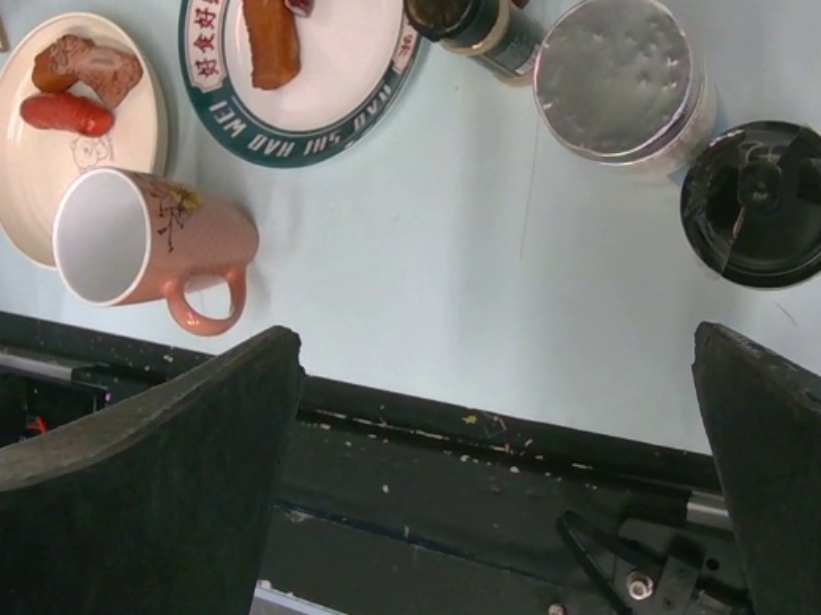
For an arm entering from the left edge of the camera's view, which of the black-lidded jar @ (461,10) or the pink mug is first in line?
The pink mug.
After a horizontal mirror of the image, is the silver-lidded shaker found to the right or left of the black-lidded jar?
Left.
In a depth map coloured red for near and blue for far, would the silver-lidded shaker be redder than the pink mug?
Yes.
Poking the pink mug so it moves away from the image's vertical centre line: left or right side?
Right.
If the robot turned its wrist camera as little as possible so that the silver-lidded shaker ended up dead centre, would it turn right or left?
Right.
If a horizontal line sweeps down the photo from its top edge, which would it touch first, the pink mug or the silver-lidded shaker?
The silver-lidded shaker.
